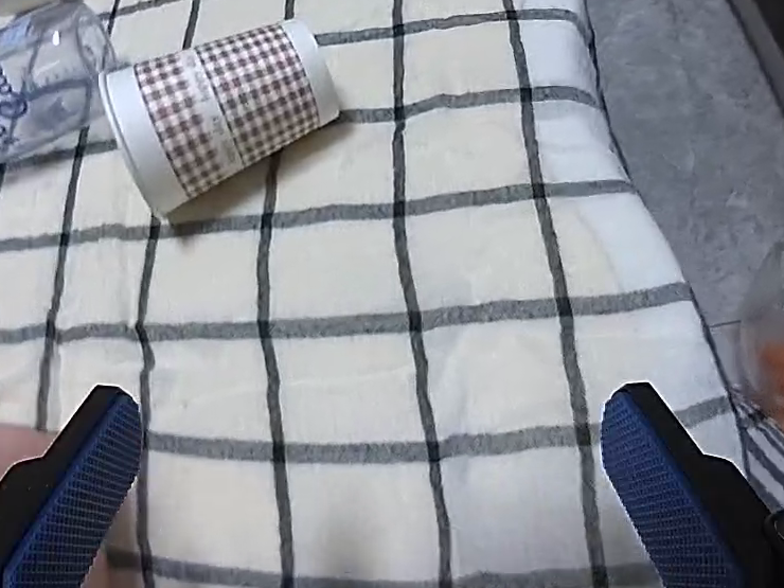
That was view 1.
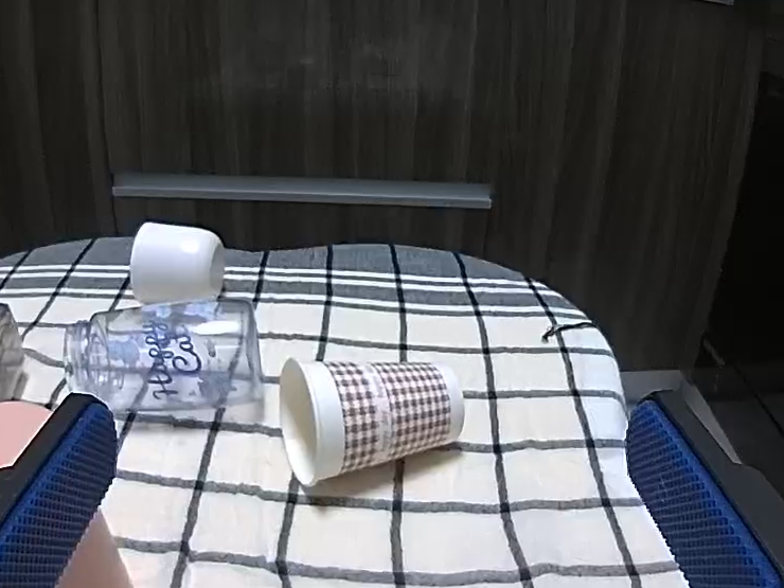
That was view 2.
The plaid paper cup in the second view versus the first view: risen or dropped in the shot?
dropped
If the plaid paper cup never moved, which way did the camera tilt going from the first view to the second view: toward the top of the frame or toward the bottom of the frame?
toward the top of the frame
